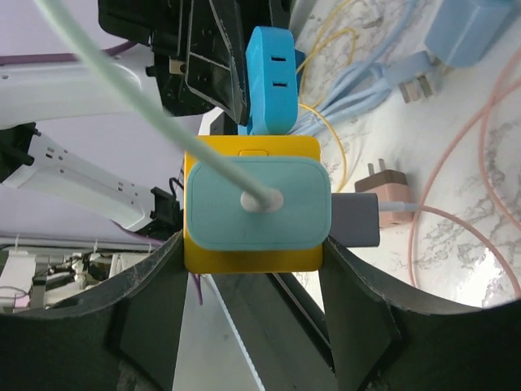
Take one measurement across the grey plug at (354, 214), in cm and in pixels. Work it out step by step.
Actual span: about 2.7 cm
Endpoints: (354, 193), (354, 247)
Apparent span = 247 - 193 = 54 px
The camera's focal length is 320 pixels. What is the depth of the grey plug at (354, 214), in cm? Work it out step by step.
Depth = focal length * actual span / apparent span = 320 * 2.7 / 54 = 16.0 cm
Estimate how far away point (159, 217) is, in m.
0.52
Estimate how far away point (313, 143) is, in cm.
13.5
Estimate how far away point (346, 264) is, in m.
0.10
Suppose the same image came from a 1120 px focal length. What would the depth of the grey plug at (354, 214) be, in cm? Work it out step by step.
Depth = focal length * actual span / apparent span = 1120 * 2.7 / 54 = 56.0 cm
